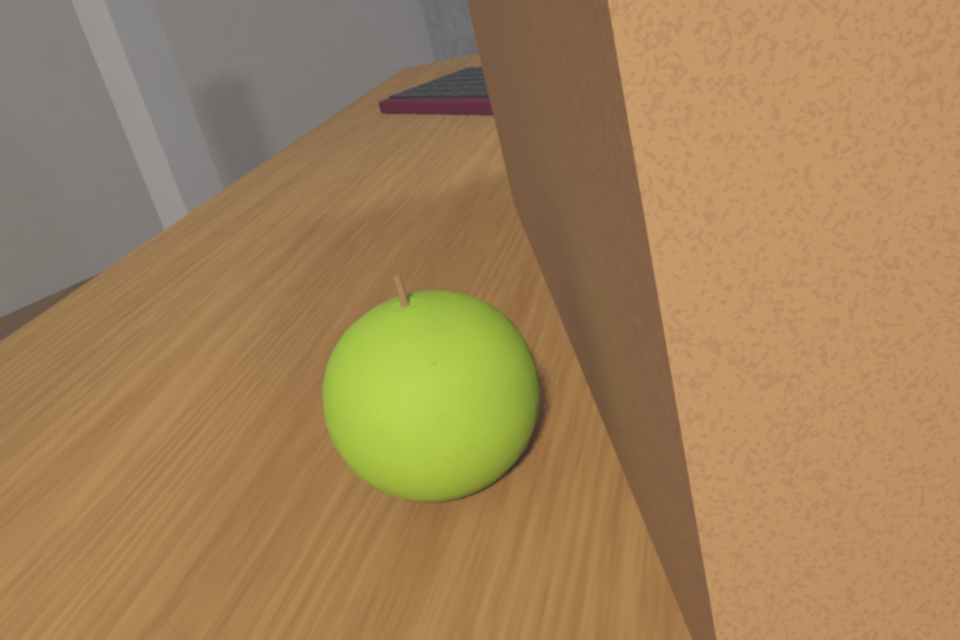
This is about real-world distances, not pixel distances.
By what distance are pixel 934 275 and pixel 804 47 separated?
1.76 inches

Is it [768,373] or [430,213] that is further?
[430,213]

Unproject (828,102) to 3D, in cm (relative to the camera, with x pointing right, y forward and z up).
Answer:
(5.1, 13.0, 3.2)

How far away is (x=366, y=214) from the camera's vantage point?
60.9 centimetres

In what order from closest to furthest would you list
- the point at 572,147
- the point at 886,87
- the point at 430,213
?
1. the point at 886,87
2. the point at 572,147
3. the point at 430,213

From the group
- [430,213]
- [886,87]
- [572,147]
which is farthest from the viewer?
[430,213]

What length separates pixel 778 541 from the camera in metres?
0.161

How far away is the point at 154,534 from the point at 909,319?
25.3 centimetres

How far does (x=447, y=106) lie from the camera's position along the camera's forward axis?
858 millimetres

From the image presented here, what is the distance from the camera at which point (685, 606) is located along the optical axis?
20.4 cm

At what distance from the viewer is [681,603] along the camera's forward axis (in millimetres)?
210

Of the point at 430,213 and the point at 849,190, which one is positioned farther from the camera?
the point at 430,213

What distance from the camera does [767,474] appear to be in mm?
155

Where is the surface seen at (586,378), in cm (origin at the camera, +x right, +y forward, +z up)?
(3.9, 32.5, -2.2)

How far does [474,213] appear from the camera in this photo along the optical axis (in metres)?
0.552

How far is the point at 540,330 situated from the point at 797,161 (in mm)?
247

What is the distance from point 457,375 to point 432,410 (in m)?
0.012

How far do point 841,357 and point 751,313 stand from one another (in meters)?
0.018

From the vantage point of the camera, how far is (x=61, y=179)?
3236 mm

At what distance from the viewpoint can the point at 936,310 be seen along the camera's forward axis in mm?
145

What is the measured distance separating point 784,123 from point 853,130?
11mm

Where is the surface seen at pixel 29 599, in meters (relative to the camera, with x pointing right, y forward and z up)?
(-0.146, 0.287, -0.091)
